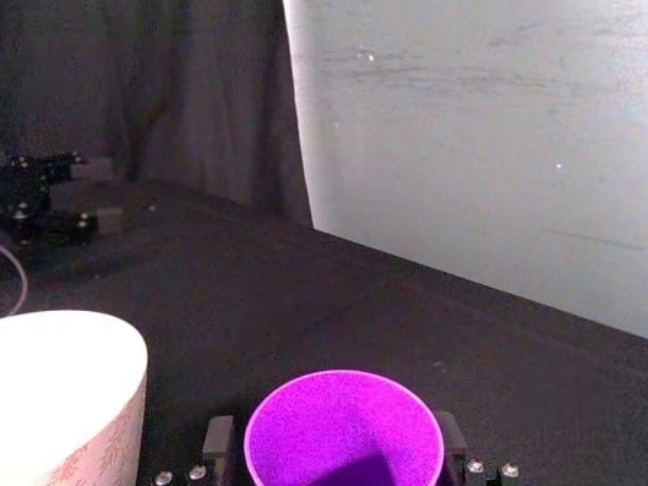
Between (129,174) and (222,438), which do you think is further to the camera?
(129,174)

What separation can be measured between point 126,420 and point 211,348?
16.8cm

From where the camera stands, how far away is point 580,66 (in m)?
0.586

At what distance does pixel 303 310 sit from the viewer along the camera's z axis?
0.399 meters

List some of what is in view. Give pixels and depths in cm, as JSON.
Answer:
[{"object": "bowl", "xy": [18, 413], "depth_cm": 24.9}, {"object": "cup", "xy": [344, 442], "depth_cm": 17.1}]

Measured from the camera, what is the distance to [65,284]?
464 millimetres

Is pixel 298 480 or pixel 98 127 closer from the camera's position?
pixel 298 480

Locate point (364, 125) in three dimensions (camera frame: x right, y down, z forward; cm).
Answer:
(7.0, -20.6, 85.3)

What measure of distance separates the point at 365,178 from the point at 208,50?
0.361m

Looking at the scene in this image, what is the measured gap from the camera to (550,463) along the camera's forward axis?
24.9 centimetres

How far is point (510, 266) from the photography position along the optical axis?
73.3 centimetres

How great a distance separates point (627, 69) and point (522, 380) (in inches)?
16.96

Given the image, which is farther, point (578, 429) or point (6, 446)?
point (578, 429)

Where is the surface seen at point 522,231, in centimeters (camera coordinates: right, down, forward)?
(28.2, -1.6, 70.1)

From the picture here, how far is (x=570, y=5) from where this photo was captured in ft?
1.887

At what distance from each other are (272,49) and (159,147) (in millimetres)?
270

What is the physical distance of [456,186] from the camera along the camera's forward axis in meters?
0.756

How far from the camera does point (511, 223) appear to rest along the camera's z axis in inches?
27.93
